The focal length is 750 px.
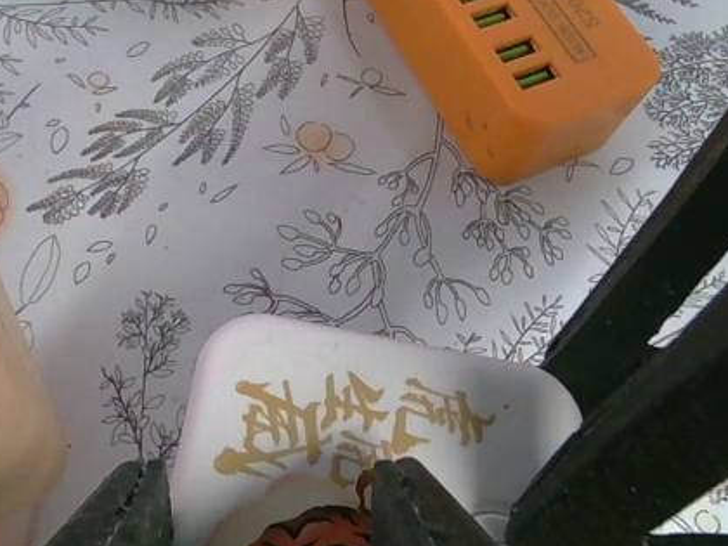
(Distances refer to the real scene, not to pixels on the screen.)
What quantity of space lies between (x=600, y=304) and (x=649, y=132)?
0.14 m

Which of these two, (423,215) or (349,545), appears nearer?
(349,545)

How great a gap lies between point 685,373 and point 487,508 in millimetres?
38

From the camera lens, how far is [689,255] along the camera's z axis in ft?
0.39

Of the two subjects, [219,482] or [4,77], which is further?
[4,77]

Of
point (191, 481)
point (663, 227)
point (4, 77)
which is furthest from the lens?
point (4, 77)

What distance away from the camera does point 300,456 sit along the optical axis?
0.329 ft

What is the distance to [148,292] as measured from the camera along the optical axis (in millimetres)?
195

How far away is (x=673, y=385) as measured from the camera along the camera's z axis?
78 millimetres

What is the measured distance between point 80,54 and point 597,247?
0.16m

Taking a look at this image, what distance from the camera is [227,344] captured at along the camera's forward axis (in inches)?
4.10

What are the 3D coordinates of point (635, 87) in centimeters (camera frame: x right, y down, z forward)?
(7.2, -5.0, 21.2)

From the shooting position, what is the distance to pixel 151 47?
0.733ft

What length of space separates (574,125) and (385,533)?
15.0 cm

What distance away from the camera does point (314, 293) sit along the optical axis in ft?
0.67

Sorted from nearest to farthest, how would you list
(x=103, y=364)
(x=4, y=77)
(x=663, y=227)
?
(x=663, y=227) < (x=103, y=364) < (x=4, y=77)

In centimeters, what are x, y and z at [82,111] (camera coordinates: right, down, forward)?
(-8.3, -4.8, 21.1)

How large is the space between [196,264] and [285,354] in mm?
103

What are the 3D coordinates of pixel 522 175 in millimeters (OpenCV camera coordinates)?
(45, -28, 225)

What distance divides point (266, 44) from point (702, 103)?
141mm

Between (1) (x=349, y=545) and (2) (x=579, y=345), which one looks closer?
(1) (x=349, y=545)

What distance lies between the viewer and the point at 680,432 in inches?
3.13

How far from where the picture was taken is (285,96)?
0.742ft
